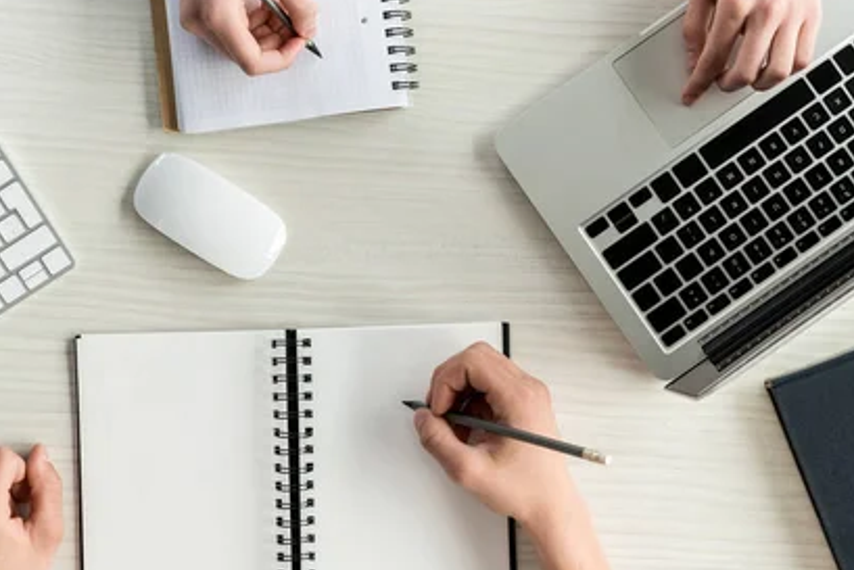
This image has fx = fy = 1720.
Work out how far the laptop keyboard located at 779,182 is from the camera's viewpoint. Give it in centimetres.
119.9 cm
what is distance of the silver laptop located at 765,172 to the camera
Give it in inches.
47.2 in
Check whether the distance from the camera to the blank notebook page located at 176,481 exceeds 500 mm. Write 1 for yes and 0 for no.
1
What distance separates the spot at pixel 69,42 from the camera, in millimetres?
1208 mm
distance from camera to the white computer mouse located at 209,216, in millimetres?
1191 mm
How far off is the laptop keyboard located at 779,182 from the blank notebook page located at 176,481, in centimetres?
46.8 cm
